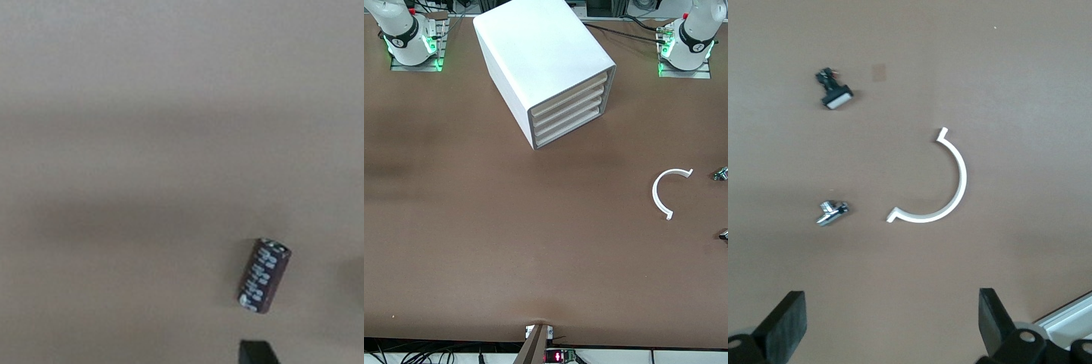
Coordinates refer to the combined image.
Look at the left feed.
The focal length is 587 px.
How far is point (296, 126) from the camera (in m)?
0.517
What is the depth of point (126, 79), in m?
0.508
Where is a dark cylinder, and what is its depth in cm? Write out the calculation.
Pixel: (266, 277)
Edge pixels: (249, 310), (275, 243)
Size in pixels = √((275 − 249)² + (310 − 243)²) = 72 px
Physical size ≈ 6.6 cm
Depth = focal length × physical size ÷ size in pixels = 587 × 6.6 ÷ 72 = 53.8 cm
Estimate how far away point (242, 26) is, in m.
0.500
